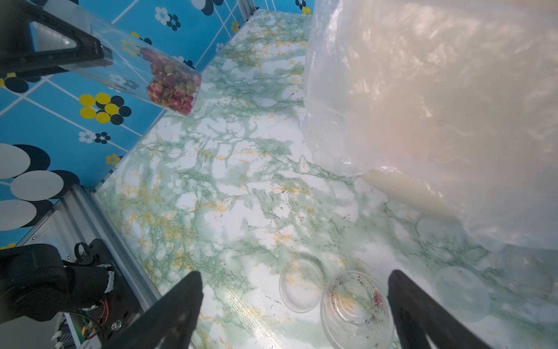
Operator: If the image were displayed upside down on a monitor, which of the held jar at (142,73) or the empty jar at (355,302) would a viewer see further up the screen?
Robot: The empty jar.
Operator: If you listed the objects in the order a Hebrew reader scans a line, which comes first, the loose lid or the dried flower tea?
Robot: The loose lid.
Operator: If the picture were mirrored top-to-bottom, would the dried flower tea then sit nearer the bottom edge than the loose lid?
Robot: Yes.
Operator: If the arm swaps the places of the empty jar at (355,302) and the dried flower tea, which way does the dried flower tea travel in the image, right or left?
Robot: Right.
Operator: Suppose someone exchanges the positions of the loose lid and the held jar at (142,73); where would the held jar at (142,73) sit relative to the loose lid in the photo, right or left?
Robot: Right.
